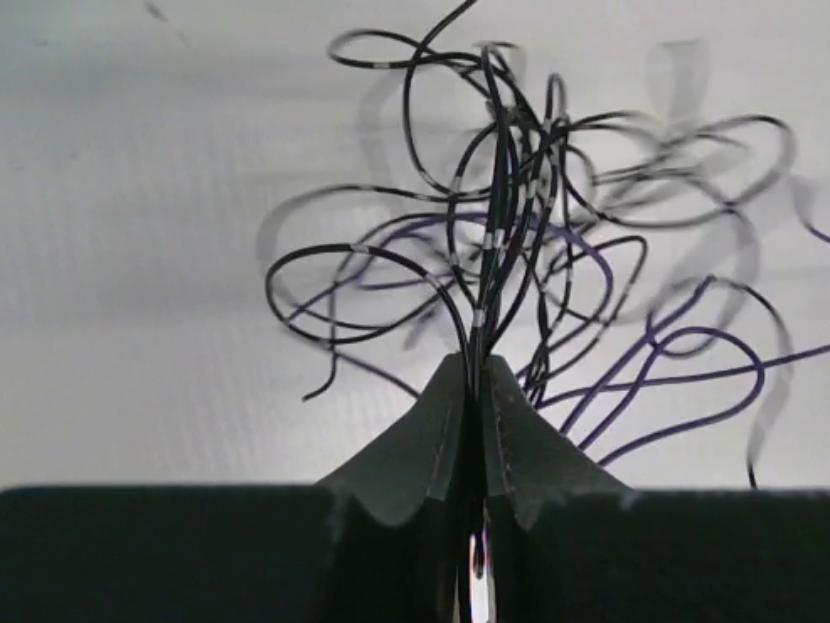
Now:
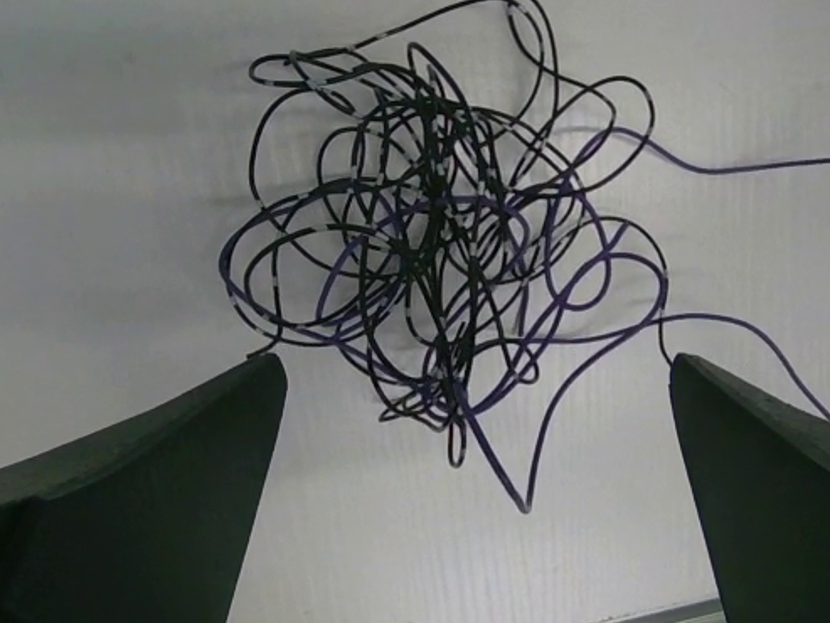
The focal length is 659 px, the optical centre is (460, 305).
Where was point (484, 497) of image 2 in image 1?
hidden
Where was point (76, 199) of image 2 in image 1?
[20, 291]
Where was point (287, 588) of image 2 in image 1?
out of view
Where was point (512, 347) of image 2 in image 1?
hidden
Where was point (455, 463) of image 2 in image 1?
hidden
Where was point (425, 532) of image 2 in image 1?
hidden
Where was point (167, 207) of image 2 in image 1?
[111, 296]
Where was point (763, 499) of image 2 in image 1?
on the gripper
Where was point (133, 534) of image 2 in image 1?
on the gripper
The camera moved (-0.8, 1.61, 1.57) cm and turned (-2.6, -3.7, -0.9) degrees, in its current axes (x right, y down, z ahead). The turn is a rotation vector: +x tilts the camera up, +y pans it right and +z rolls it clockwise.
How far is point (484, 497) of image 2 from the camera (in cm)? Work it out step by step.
Match in image 1: hidden, so can't triangulate
Depth ≈ 25.1 cm
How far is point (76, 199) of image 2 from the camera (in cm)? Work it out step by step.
Match in image 1: (20, 291)
Lens distortion: small
Without the rotation = (20, 291) rotated by (2.6, 3.7, 0.9) degrees = (79, 256)
Disparity in y = 256 - 199 = 57 px
Pixels from centre = 256 - 305 = -49 px
Depth = (focal length · move down - pixels from centre · move ahead) / disparity = (659 · 1.61 - (-49) · 1.57) / 57 = (1060.99 - (-76.93)) / 57 = 1137.92 / 57 = 20.0 cm
